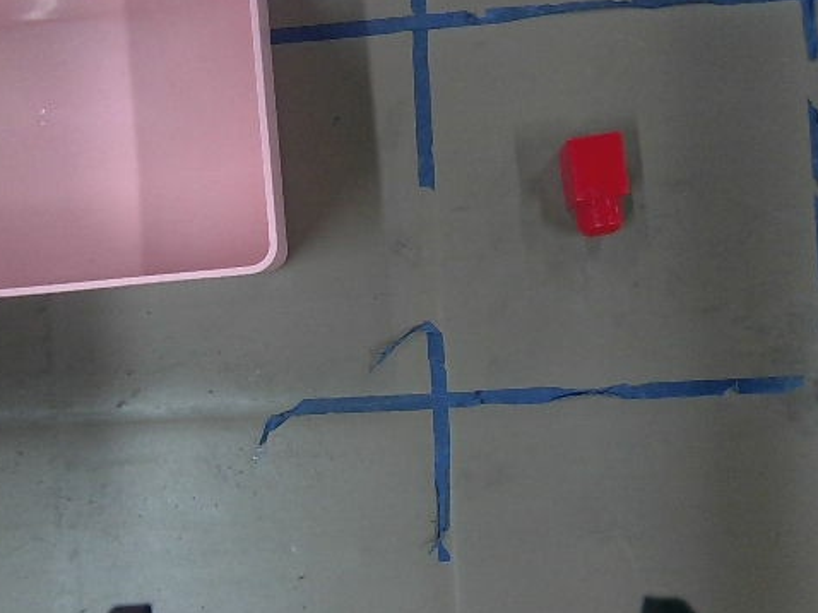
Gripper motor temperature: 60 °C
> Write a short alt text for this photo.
A workspace seen from above, with a few objects resting on a flat brownish-grey surface marked with strips of tape.
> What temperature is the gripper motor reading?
60 °C
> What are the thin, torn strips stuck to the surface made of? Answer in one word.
Tape
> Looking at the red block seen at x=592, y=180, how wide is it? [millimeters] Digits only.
36
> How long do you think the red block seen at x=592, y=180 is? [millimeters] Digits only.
58
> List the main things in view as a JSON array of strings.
["pink plastic bin", "red block with a narrower end", "blue tape strips", "brownish-grey surface"]
